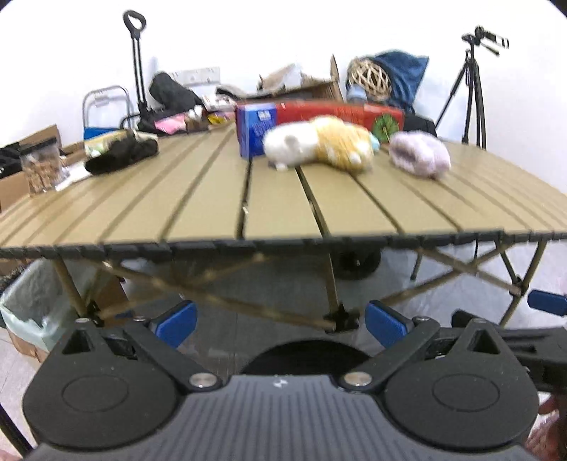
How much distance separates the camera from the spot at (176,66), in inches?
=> The estimated depth of the spot at (176,66) from the camera is 38.4in.
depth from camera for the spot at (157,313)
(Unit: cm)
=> Looking through the camera, the spot at (157,313) is about 75.2cm away.
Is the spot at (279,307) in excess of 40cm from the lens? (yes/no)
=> Yes
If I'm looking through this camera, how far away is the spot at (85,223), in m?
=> The spot at (85,223) sits 0.210m from the camera.
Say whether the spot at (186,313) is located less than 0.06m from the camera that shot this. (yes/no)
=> No
